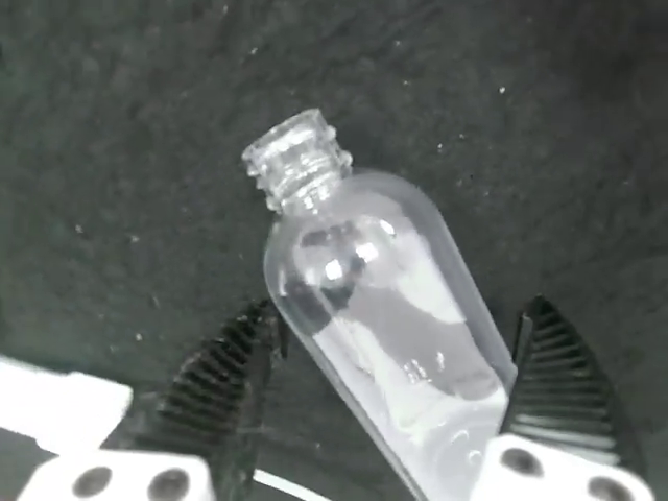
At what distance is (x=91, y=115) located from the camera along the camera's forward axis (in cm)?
11.4

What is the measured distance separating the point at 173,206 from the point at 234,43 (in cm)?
4.3

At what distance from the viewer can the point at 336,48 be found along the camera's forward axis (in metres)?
0.108

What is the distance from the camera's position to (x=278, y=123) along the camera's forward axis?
0.114 meters

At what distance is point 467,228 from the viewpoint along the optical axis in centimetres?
12.6

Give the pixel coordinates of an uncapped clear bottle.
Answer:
(376,334)

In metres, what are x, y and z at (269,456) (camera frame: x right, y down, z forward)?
(-0.020, 0.072, 0.161)

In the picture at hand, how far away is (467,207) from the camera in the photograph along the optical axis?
123 millimetres

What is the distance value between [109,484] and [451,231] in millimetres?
94

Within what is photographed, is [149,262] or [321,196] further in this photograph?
[149,262]

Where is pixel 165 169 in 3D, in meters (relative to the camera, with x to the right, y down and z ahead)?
(-0.041, -0.019, 0.119)

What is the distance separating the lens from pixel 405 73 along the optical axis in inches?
4.32

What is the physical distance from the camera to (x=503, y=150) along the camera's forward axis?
117 mm

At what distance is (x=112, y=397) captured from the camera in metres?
0.142

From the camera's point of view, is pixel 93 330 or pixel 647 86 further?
pixel 93 330

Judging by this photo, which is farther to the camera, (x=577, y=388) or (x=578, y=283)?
(x=578, y=283)

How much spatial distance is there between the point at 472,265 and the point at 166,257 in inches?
3.30

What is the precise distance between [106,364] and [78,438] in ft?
0.070
